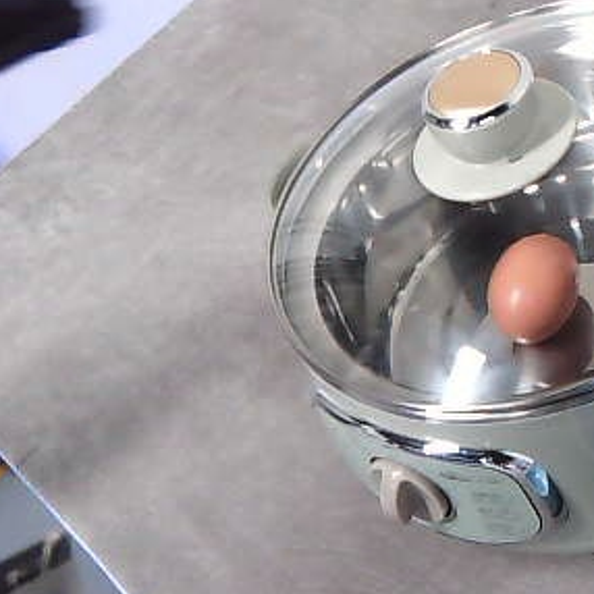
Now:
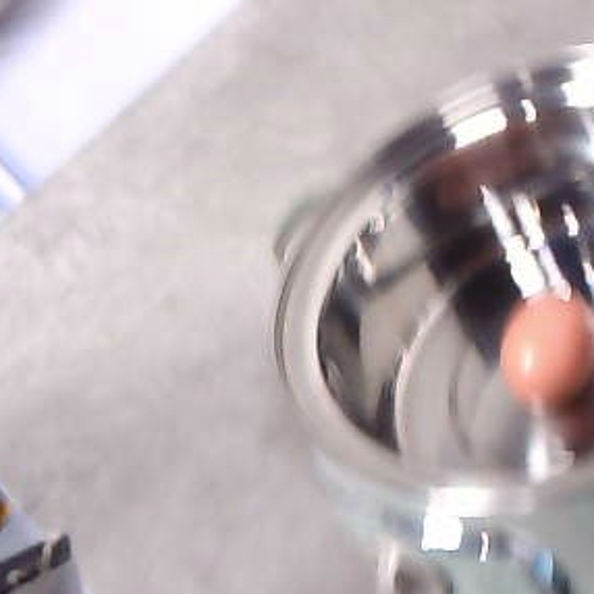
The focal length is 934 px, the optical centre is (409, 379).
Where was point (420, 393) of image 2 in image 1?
[413, 329]
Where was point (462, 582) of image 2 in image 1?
[458, 502]
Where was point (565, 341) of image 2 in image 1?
[551, 280]
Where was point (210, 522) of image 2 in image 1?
[205, 467]
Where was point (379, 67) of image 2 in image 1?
[362, 37]
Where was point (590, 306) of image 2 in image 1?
[576, 251]
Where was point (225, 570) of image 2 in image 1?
[221, 511]
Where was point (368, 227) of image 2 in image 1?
[365, 167]
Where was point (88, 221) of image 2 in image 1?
[73, 185]
